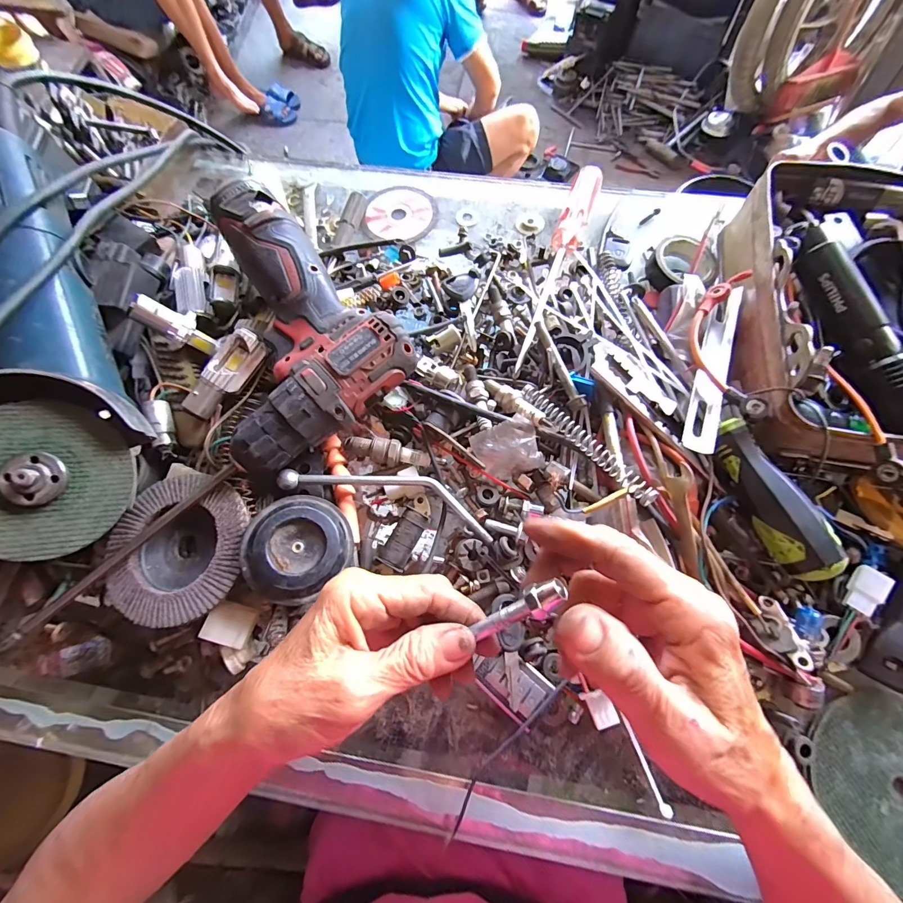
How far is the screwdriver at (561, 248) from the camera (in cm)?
35.1
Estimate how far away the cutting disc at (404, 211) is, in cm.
39.3
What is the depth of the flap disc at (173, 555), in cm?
26.1
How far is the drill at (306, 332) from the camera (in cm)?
29.6
